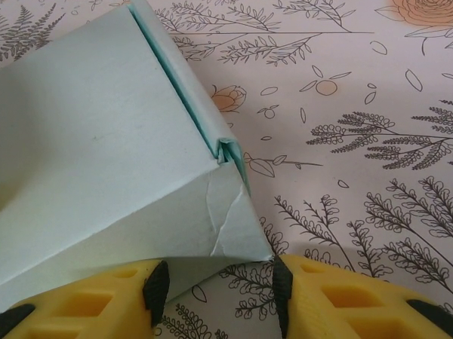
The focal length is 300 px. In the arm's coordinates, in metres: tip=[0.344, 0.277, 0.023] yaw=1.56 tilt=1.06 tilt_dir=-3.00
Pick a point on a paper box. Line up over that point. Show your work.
Paper box: at (110, 154)
Where the gripper would land: (219, 271)
Error right in the picture ~ -0.023 m
Error up in the picture ~ 0.028 m
Picture right, in the arm's axes = (cos(yaw), sin(yaw)) = (cos(1.56), sin(1.56)) = (0.011, 1.000)
Picture up, in the arm's axes = (-sin(yaw), cos(yaw)) = (-1.000, 0.011)
Move = error right * picture right + error up * picture up = -0.023 * (0.011, 1.000) + 0.028 * (-1.000, 0.011) = (-0.028, -0.023) m
Target = tip + move = (0.344, 0.277) + (-0.028, -0.023) = (0.316, 0.254) m
Distance to move = sqrt((-0.028)**2 + (-0.023)**2) = 0.036 m
Lined up before the move (within 0.02 m)? 0.036 >= 0.02, so no
